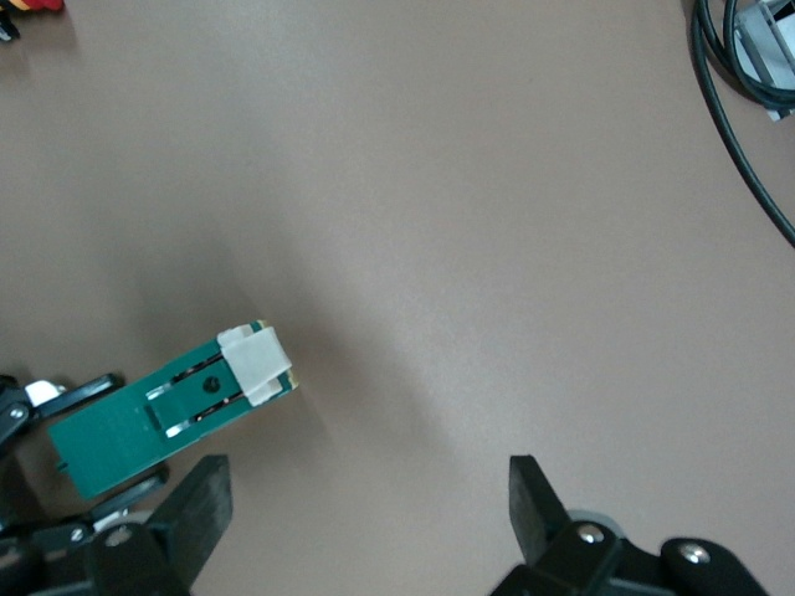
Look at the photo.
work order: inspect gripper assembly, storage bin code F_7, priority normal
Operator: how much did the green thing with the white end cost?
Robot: i can't tell its price from a photo.
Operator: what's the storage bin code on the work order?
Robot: the storage bin code is F_7.
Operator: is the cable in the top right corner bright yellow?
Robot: no, that cable is black.
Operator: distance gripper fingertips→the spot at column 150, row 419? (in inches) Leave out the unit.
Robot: 5.6
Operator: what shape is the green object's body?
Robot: a rectangular block
